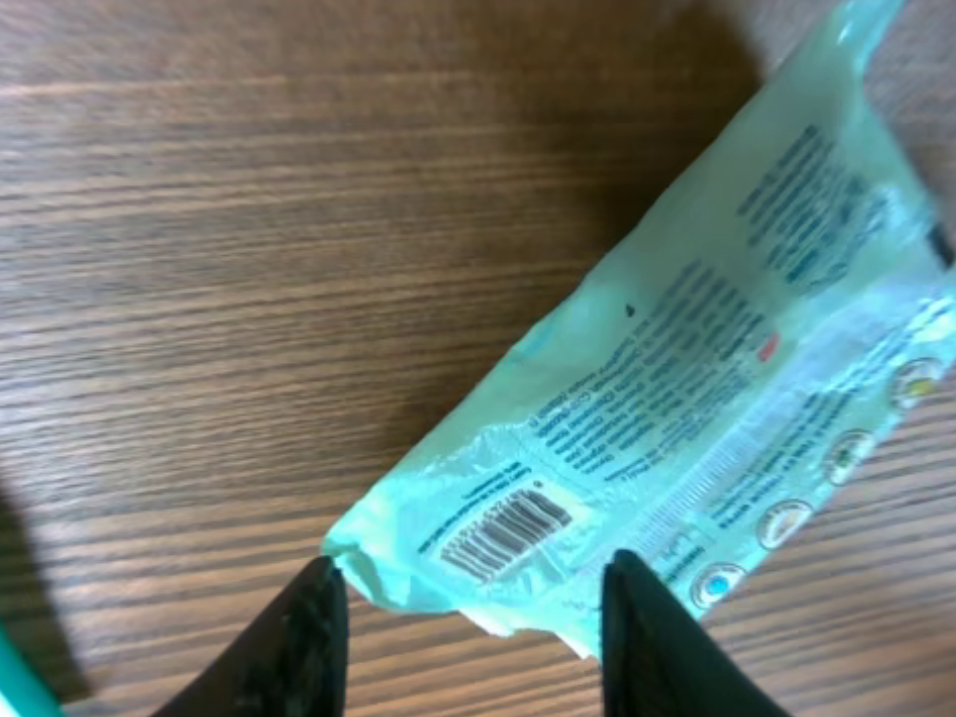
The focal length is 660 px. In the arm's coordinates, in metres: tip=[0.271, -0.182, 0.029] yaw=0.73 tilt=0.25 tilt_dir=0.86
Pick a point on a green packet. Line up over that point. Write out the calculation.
Green packet: at (805, 299)
Spot straight below the gripper: (435, 486)
Error right in the picture ≈ 0.065 m
Error up in the picture ≈ 0.033 m
Picture right, in the arm's axes = (cos(yaw), sin(yaw)) = (cos(0.73), sin(0.73)) = (0.745, 0.667)
Picture up, in the arm's axes = (-sin(yaw), cos(yaw)) = (-0.667, 0.745)
Move = error right · picture right + error up · picture up = 0.065 · (0.745, 0.667) + 0.033 · (-0.667, 0.745) = (0.026, 0.068) m
New position = tip + move = (0.271, -0.182) + (0.026, 0.068) = (0.297, -0.114) m
Length of the move = √(0.026² + 0.068²) = 0.073 m
Already lined up (within 0.02 m)? 0.073 ≥ 0.02, so no
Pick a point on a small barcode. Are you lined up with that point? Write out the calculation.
Small barcode: at (526, 518)
Spot straight below the gripper: (435, 486)
Error right in the picture ≈ 0.017 m
Error up in the picture ≈ -0.008 m
Picture right, in the arm's axes = (cos(yaw), sin(yaw)) = (cos(0.73), sin(0.73)) = (0.745, 0.667)
Picture up, in the arm's axes = (-sin(yaw), cos(yaw)) = (-0.667, 0.745)
Move = error right · picture right + error up · picture up = 0.017 · (0.745, 0.667) + (-0.008) · (-0.667, 0.745) = (0.018, 0.005) m
New position = tip + move = (0.271, -0.182) + (0.018, 0.005) = (0.289, -0.177) m
Length of the move = √(0.018² + 0.005²) = 0.019 m
Lined up (within 0.02 m)? 0.019 < 0.02, so yes
